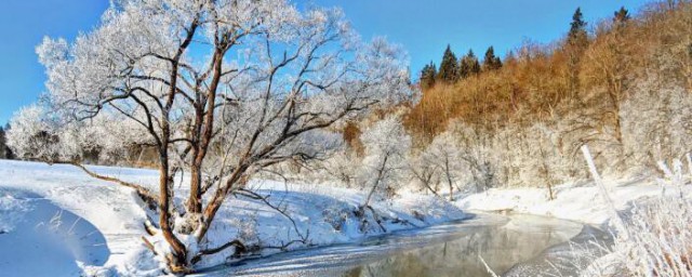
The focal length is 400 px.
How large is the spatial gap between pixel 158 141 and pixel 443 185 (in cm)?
4403

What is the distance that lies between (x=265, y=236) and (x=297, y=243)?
4.72 feet

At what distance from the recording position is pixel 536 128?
128ft

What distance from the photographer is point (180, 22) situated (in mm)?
10008

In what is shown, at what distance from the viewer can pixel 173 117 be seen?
12086 mm

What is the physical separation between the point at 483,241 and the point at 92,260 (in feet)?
41.9

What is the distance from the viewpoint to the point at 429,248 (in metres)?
14.1

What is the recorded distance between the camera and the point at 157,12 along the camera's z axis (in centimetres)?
992

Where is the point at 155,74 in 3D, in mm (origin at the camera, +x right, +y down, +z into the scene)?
(-5521, -1861, 11664)

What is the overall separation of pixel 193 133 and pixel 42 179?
464cm

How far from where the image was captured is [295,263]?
11.3 meters

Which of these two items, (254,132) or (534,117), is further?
(534,117)

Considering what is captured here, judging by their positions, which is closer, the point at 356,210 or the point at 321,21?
the point at 321,21

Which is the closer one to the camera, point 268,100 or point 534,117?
point 268,100

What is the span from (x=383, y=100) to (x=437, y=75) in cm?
5856

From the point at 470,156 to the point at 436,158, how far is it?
405cm

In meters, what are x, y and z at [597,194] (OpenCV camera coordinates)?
(15.29, 3.39, 24.53)

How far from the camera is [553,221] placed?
23234mm

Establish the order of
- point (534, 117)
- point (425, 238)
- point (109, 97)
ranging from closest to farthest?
point (109, 97) → point (425, 238) → point (534, 117)

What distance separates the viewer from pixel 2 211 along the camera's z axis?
9141 mm

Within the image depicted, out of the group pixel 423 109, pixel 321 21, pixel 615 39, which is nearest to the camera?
pixel 321 21

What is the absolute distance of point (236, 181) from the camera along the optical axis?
11016 millimetres

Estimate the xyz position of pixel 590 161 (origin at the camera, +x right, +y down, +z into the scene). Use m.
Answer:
(1.33, 0.13, 2.19)
